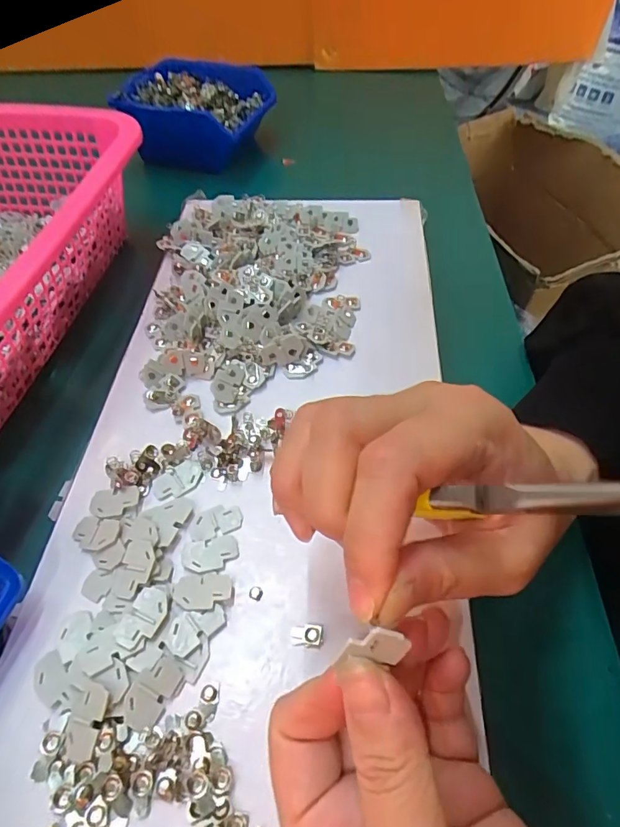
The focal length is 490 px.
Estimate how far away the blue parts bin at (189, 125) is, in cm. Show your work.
Edge pixels: (107, 100), (262, 121)
Real span ≈ 16.2 cm
Apparent span = √((262 - 107)² + (121 - 100)²) = 156 px
Distance = focal length × real span / apparent span = 490 × 16.2 / 156 = 50.9 cm
